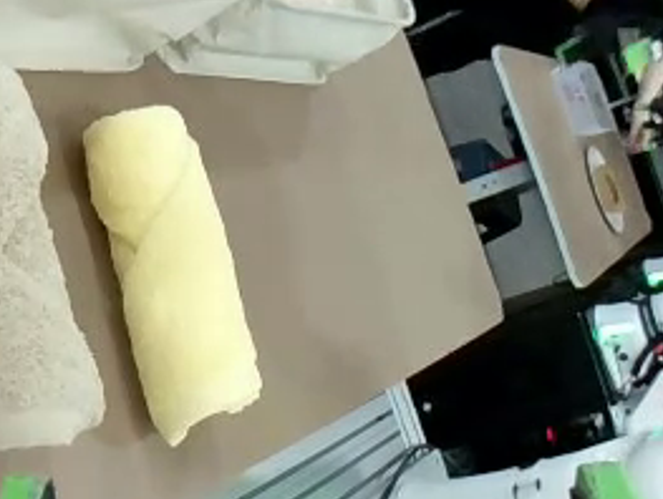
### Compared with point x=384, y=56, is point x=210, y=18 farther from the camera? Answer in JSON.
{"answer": false}

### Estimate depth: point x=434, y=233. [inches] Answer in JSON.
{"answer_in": 43.6}

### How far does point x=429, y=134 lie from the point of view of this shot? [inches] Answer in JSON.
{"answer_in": 47.0}

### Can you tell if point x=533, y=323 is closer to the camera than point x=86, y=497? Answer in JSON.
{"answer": false}

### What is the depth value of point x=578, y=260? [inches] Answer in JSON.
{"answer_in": 82.3}

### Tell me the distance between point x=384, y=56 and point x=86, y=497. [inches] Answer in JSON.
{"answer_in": 30.6}

